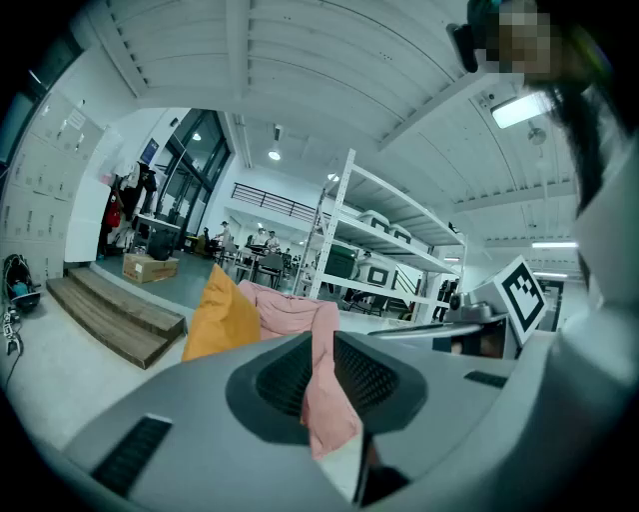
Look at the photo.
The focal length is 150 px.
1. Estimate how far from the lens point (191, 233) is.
~424.5 centimetres
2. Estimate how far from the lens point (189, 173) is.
~319.5 centimetres
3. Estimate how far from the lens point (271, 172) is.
~593.0 centimetres
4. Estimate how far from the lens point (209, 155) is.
~372.9 centimetres
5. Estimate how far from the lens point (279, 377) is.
~7.0 centimetres
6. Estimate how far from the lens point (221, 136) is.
~381.3 centimetres
